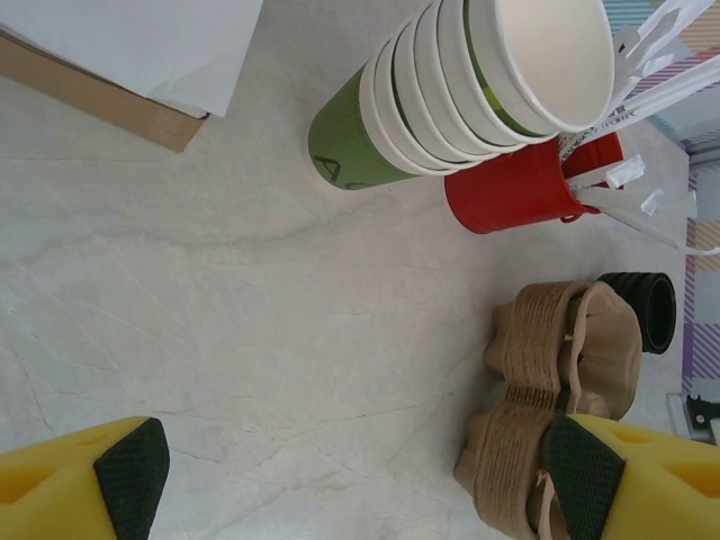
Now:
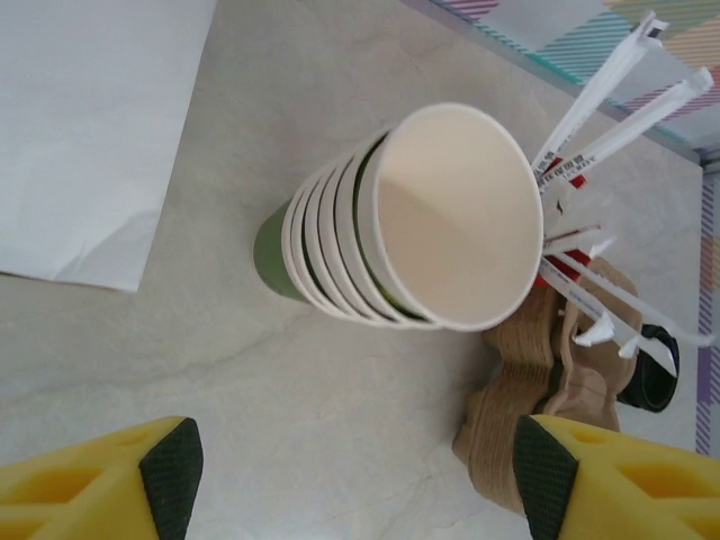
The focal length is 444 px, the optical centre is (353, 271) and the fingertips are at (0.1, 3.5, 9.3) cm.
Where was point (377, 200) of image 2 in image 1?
out of view
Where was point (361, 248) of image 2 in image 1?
[472, 50]
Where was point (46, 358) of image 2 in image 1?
[109, 203]
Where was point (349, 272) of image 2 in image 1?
[445, 87]
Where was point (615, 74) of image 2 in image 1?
out of view
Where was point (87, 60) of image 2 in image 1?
out of view
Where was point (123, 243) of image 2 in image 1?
[212, 76]
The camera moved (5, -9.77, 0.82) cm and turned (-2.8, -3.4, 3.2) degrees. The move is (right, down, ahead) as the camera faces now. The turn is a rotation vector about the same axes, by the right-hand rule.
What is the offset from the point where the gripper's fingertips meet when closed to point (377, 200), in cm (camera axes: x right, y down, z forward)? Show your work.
Same point in image 1: out of view, so can't triangulate
Estimated depth: about 15.9 cm
Right of the camera = (x - centre x) * depth / focal length = (377 - 353) * 15.9 / 444 = 0.9 cm
Down from the camera = (y - centre y) * depth / focal length = (200 - 271) * 15.9 / 444 = -2.5 cm
From the fingertips = (right, down, depth) - fingertips = (0.9, -2.5, 15.9) - (0.1, 3.5, 9.3) = (0.8, -6.0, 6.6) cm
If I closed now, would that point be between the fingertips? no
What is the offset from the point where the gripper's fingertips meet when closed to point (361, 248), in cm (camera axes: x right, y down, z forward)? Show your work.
Same point in image 1: (472, 50)
Lens distortion: small
With the camera's turn undone = (472, 50) rotated by (2.8, 3.4, -3.2) degrees = (491, 11)
Parallax in y = 11 - 248 = -237 px
Pixels from centre = 11 - 271 = -260 px
Depth = (focal length * move down - pixels from centre * move ahead) / parallax = (444 * (-9.77) - (-260) * 0.82) / (-237) = (-4337.88 - (-213.2)) / (-237) = -4124.68 / (-237) = 17.4 cm
Right of the camera = (x - centre x) * depth / focal length = (361 - 353) * 17.4 / 444 = 0.3 cm
Down from the camera = (y - centre y) * depth / focal length = (248 - 271) * 17.4 / 444 = -0.9 cm
From the fingertips = (right, down, depth) - fingertips = (0.3, -0.9, 17.4) - (0.1, 3.5, 9.3) = (0.2, -4.4, 8.1) cm
If I closed now, would that point be between the fingertips? no
